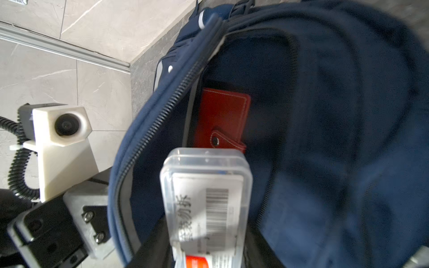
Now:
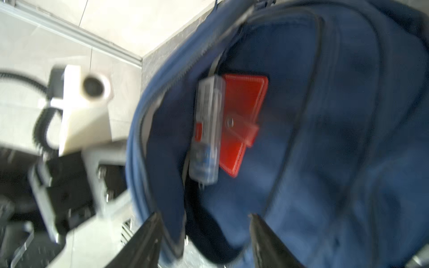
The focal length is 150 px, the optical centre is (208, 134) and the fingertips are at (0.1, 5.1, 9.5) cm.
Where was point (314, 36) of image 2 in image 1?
[289, 54]
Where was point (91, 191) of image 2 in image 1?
[80, 234]
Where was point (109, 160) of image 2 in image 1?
[94, 204]
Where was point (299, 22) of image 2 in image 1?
[273, 38]
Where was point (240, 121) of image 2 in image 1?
[226, 140]
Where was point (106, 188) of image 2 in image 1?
[95, 232]
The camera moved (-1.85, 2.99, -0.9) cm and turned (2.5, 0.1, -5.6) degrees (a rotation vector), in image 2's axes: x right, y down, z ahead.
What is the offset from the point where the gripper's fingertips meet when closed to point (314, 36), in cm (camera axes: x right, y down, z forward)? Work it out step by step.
In image 1: (289, 54)
Lens distortion: small
Corrected for the turn = (289, 54) rotated by (-2.5, -0.1, 5.6) degrees = (294, 70)
Disparity in y = 70 - 36 = 34 px
Pixels from centre = 70 - 134 = -64 px
Depth = (focal length * move down - pixels from centre * move ahead) / disparity = (150 * 2.99 - (-64) * (-0.9)) / 34 = (448.5 - 57.6) / 34 = 390.9 / 34 = 11.5 cm
Right of the camera: about 8.2 cm
Down from the camera: about -7.0 cm
Offset = (right, down, depth) - fingertips = (8.2, -7.0, 11.5) - (0.1, 5.1, 9.5) = (8.1, -12.1, 2.0) cm
Would the fingertips close on that exact spot? no
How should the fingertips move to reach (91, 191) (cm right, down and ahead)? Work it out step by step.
In image 1: (80, 234)
Lens distortion: small
Corrected for the turn = (80, 234) rotated by (-2.5, -0.1, 5.6) degrees = (66, 230)
Disparity in y = 230 - 191 = 39 px
Pixels from centre = 230 - 134 = 96 px
Depth = (focal length * move down - pixels from centre * move ahead) / disparity = (150 * 2.99 - 96 * (-0.9)) / 39 = (448.5 - (-86.4)) / 39 = 534.9 / 39 = 13.7 cm
Right of the camera: about -10.6 cm
Down from the camera: about 4.8 cm
Offset = (right, down, depth) - fingertips = (-10.6, 4.8, 13.7) - (0.1, 5.1, 9.5) = (-10.7, -0.3, 4.2) cm
Would the fingertips close on that exact spot? no
